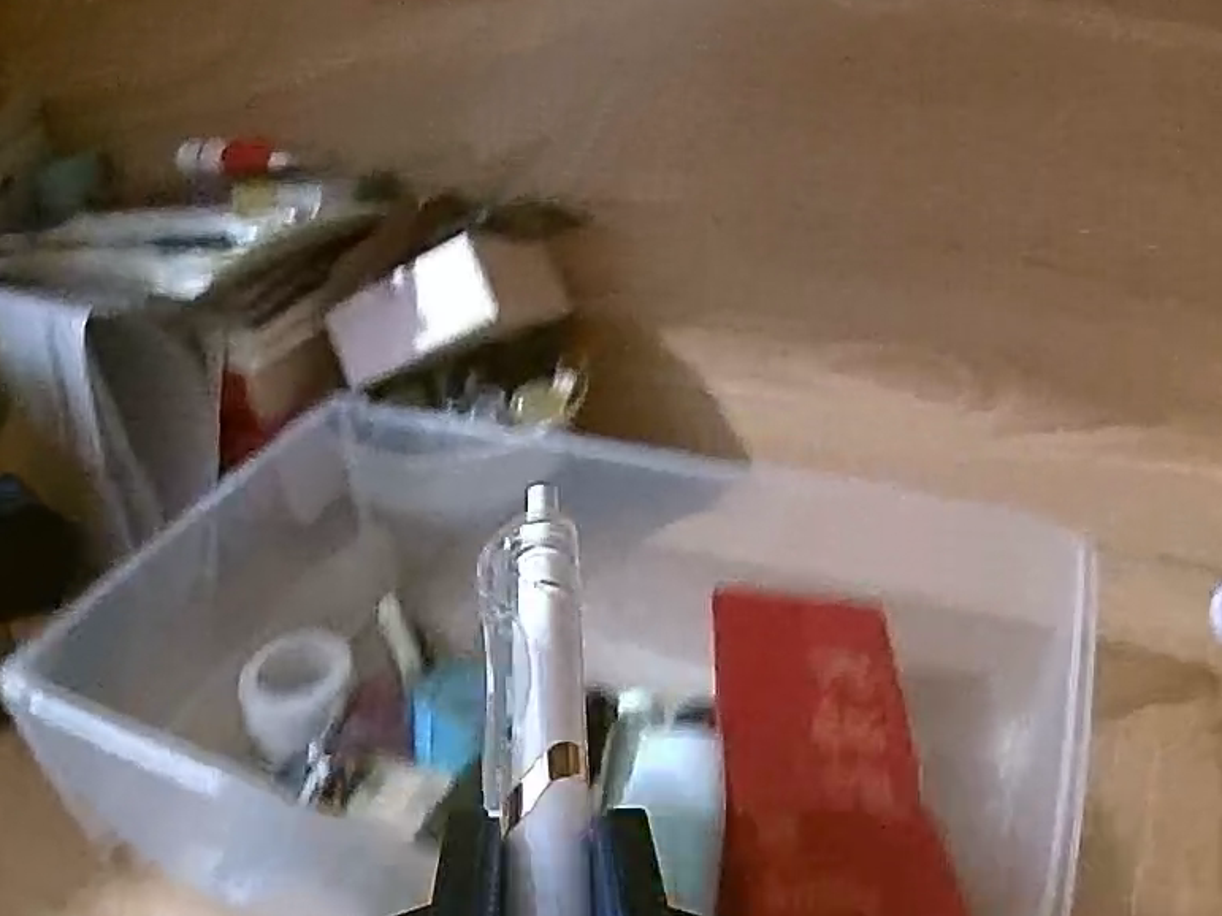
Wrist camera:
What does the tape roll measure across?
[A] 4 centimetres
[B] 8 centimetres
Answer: A
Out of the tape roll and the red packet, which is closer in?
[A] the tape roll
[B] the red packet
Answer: B
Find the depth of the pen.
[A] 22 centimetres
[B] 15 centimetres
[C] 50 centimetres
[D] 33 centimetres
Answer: B
